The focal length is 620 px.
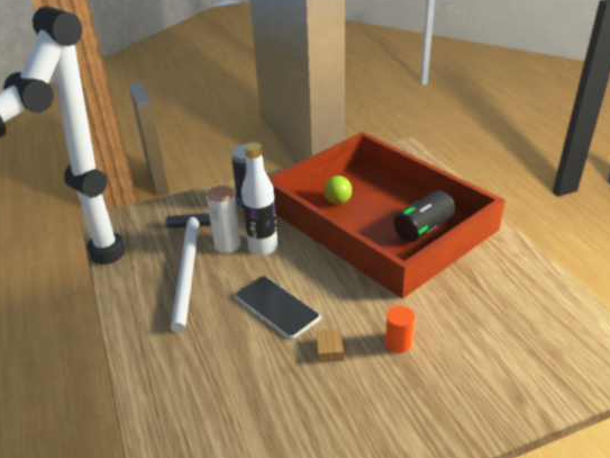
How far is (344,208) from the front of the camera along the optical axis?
136.3cm

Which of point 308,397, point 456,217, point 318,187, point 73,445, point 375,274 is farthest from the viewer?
point 73,445

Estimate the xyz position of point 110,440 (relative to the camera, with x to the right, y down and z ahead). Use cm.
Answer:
(-61.6, 67.0, 197.6)

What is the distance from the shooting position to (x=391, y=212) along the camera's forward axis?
134.6cm

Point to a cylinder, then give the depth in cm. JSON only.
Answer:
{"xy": [399, 329], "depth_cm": 99.9}

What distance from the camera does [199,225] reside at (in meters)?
1.327

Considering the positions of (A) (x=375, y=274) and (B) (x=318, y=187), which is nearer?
(A) (x=375, y=274)

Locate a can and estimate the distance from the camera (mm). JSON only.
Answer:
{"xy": [424, 216], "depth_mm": 1232}

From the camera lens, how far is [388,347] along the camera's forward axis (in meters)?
1.040

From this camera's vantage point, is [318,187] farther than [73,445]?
No

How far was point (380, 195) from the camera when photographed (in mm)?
1399

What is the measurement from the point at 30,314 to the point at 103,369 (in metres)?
0.461

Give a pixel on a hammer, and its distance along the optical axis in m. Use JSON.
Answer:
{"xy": [185, 263], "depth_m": 1.199}

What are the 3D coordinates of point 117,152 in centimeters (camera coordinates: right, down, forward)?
(-85.1, -34.7, 284.3)

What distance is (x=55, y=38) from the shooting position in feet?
3.237

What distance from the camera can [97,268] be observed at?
4.062 ft

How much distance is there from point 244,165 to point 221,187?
0.112m

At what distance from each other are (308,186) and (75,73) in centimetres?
56.6

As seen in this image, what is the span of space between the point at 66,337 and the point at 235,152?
1393 millimetres

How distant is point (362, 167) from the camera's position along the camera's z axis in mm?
1496
